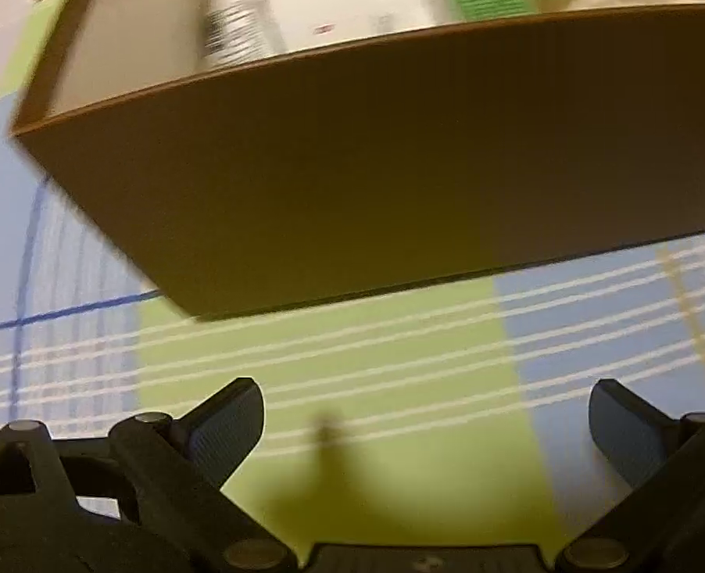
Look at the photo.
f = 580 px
Measured in 3D, the distance from the point at (491,444) to the point at (603,510) is 45 mm.
Measured from the camera, the closer of the point at (603,510) and the point at (503,255) is the point at (603,510).
Between the point at (43,19) and the point at (503,255), the distance is 388 mm.
